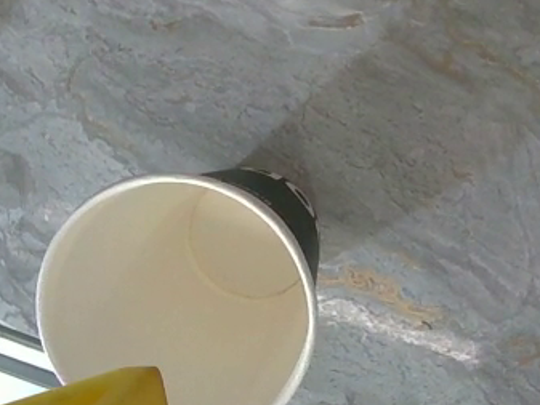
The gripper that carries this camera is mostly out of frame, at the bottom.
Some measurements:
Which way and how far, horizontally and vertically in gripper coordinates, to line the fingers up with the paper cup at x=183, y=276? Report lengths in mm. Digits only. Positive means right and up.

(-77, -98)

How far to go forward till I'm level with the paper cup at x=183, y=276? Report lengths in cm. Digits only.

16.5

